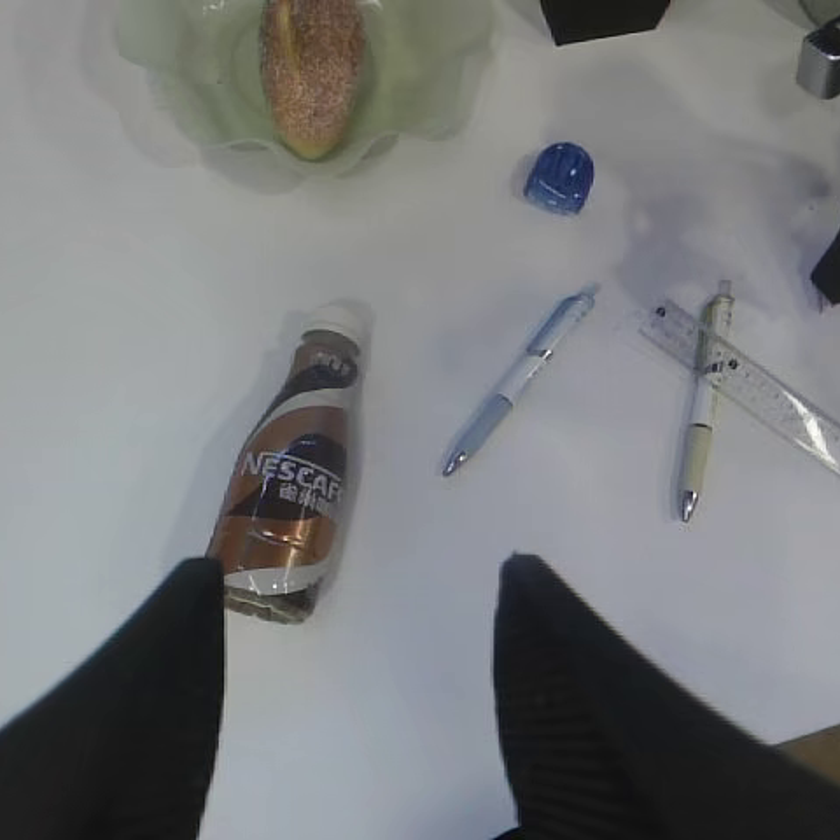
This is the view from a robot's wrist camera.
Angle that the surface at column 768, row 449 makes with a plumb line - 90 degrees
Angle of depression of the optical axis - 72 degrees
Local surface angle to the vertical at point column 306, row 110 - 47 degrees
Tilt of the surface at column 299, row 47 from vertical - 69 degrees
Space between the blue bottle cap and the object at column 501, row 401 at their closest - 0.05 metres
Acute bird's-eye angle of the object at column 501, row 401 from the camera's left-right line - 53 degrees
